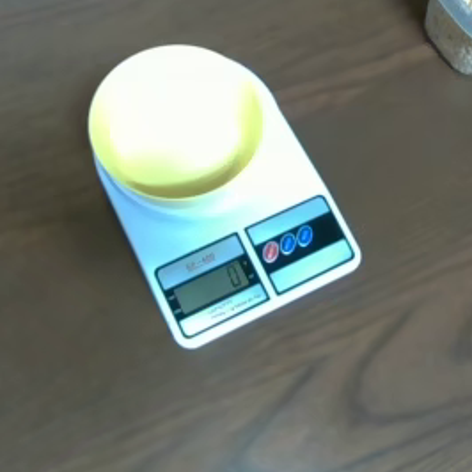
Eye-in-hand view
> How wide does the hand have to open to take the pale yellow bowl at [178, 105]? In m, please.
0.118m
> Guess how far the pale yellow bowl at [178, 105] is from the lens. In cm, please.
43.5cm
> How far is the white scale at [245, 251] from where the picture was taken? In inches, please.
16.7in
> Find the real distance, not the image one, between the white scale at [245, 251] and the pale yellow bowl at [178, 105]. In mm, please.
121mm
